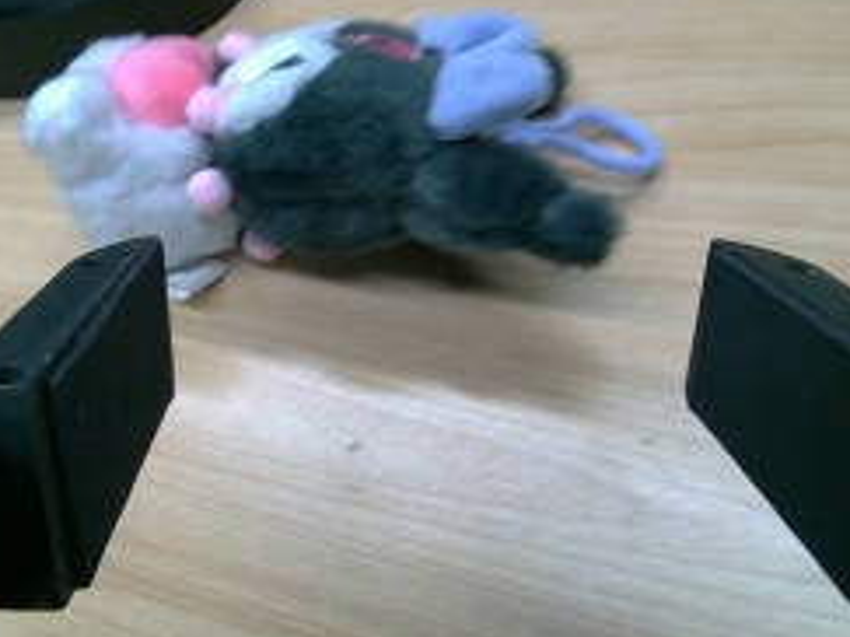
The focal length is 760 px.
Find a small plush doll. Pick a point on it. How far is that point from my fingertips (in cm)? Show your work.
Where the fingertips would meet: pixel (426, 303), depth: about 11.2 cm
Small plush doll: pixel (106, 127), depth: about 17.0 cm
Ahead = object depth - fingertip depth = 17.0 - 11.2 = 5.8 cm
Right of the fingertips: about -6.7 cm
Down from the fingertips: about -3.6 cm
Distance = sqrt(ahead^2 + right^2 + down^2) = sqrt(5.8^2 + (-6.7)^2 + (-3.6)^2) = 9.6 cm
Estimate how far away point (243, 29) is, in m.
0.271
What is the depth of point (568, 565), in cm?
13.3
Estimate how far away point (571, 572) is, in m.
0.132
